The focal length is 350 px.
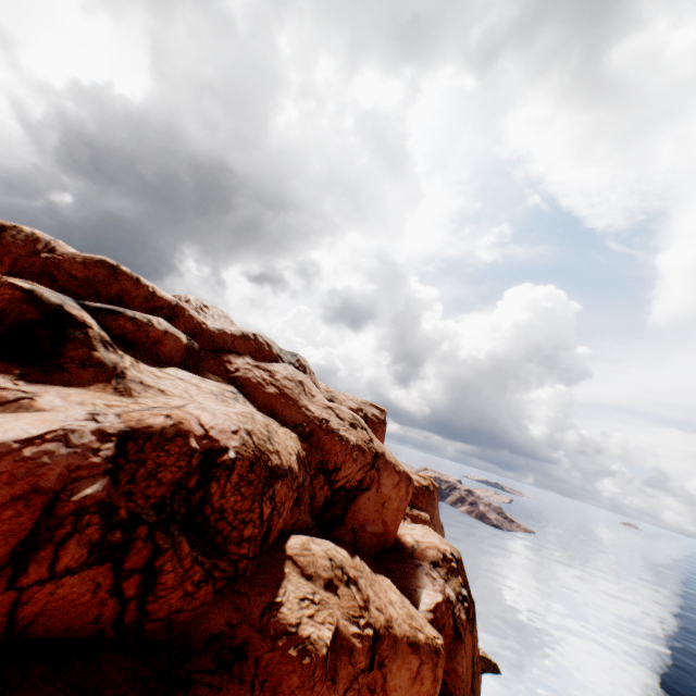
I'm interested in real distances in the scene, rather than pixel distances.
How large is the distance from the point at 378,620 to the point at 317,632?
548cm

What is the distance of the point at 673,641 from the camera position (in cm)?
7225

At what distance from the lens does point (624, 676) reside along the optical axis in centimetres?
5272

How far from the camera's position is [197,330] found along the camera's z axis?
3000 centimetres

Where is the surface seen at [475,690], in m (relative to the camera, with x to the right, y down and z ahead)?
(12.43, 33.26, 33.84)

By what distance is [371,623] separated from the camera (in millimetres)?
19953

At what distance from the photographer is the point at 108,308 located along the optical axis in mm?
23609

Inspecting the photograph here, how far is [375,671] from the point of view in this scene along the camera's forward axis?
19.2 meters

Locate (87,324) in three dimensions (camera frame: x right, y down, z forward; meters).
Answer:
(-15.96, -1.43, 21.33)

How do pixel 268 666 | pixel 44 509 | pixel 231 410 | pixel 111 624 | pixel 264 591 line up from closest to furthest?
pixel 44 509 < pixel 111 624 < pixel 268 666 < pixel 264 591 < pixel 231 410

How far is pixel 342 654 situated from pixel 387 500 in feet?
58.9

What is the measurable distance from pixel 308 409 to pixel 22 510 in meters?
20.9

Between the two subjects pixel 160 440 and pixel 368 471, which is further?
pixel 368 471

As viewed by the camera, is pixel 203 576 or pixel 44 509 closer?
pixel 44 509

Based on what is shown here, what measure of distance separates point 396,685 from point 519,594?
71.0m

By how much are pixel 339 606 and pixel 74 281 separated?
2804 centimetres

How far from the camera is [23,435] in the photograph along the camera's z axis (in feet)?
43.1

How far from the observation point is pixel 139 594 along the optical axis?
13984 mm

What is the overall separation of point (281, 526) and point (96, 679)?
10.8 m

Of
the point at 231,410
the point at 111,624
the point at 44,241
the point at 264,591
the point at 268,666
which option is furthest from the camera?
the point at 44,241

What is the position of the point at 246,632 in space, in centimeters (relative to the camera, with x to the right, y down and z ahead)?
(-465, 1299, 1590)

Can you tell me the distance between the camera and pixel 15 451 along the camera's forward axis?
12.4m

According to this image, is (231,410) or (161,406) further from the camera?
(231,410)
